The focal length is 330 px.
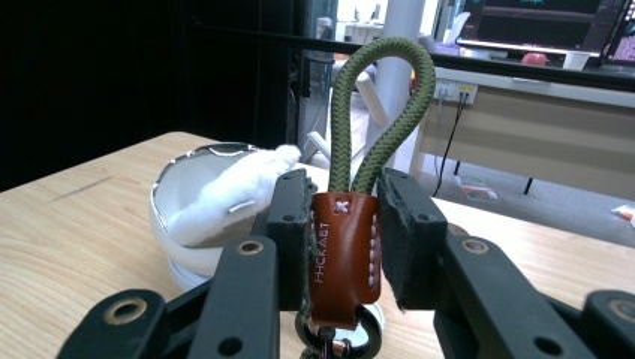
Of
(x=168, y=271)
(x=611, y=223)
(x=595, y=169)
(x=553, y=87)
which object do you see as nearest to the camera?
(x=168, y=271)

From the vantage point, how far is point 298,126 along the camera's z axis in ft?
5.499

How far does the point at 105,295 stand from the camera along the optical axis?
29.3cm

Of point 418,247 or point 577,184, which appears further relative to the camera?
point 577,184

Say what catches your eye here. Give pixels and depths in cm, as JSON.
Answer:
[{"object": "keychain", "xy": [342, 249], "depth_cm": 8.6}]

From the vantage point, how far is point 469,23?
159.2 cm

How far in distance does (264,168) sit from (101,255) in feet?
0.712

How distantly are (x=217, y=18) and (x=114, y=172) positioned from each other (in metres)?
1.003

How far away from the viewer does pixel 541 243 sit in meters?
0.418

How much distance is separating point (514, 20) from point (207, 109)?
149.3 cm

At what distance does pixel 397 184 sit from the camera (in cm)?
9.2

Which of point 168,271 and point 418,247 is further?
point 168,271

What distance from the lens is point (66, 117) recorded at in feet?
3.410

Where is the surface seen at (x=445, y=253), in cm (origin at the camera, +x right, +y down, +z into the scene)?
(2.8, 1.6, 7.1)

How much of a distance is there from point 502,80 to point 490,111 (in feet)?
0.425

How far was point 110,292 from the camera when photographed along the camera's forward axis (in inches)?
11.68

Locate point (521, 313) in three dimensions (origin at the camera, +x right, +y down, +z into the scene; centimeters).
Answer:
(3.3, 2.2, 5.2)

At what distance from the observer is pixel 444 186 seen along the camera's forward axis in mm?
1943
